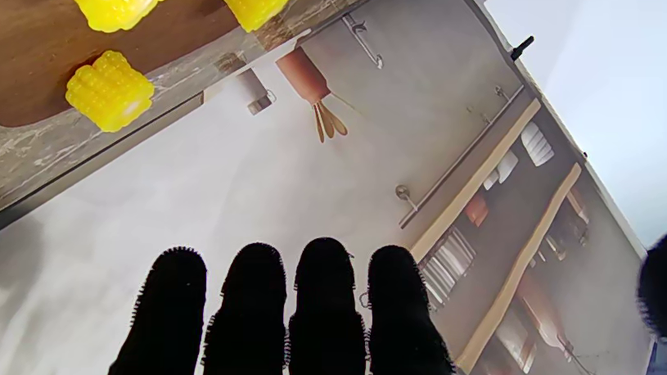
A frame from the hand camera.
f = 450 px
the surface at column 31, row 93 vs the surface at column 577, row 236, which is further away The surface at column 577, row 236.
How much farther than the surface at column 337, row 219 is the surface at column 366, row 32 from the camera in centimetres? About 16.0 centimetres.
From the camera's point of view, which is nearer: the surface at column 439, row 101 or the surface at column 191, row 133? The surface at column 191, row 133.
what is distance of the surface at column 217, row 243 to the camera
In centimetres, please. About 66.6 centimetres.
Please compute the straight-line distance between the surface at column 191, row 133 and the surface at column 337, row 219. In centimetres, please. About 28.3 centimetres.
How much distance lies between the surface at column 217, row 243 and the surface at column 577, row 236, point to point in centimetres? About 97.5 centimetres.
